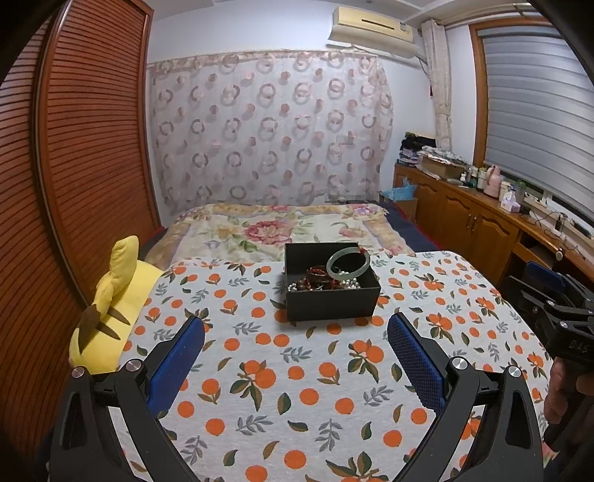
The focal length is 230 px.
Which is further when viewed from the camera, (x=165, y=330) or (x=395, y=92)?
(x=395, y=92)

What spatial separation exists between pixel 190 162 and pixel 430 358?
225.9 centimetres

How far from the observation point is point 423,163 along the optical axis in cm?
170.2

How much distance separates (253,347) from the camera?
0.27 meters

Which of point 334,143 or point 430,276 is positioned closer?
point 430,276

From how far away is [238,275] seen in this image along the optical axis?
0.41m

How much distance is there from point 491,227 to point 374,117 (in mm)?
1465

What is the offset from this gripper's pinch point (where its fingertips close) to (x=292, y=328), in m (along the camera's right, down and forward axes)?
(-0.006, 0.070, 0.173)

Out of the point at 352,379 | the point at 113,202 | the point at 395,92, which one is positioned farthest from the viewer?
the point at 395,92

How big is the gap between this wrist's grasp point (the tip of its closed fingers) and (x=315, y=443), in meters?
0.16

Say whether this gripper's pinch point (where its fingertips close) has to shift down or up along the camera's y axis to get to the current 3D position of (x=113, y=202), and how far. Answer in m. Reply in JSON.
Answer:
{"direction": "up", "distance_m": 0.246}

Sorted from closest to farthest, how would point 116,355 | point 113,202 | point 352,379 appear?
point 352,379, point 116,355, point 113,202

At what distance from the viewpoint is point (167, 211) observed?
2055mm

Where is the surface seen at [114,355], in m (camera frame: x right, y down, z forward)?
(-0.381, 0.214, 0.326)

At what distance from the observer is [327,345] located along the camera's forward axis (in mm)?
279

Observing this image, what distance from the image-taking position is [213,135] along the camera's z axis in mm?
1782

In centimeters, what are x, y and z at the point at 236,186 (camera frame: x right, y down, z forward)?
(-57.2, -62.4, 205.6)

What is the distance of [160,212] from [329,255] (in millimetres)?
2255

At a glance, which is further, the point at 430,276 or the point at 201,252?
the point at 201,252

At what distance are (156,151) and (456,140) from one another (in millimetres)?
2875

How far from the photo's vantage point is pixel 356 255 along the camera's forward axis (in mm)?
388

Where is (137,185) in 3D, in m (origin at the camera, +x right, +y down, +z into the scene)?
(-0.814, -0.341, 0.920)

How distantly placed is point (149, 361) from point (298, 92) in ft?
7.24

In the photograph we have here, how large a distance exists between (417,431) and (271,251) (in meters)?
0.91

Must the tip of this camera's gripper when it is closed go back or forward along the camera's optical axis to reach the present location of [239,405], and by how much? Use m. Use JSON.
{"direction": "forward", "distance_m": 0.071}

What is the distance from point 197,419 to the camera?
0.584ft

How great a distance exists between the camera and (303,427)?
183 millimetres
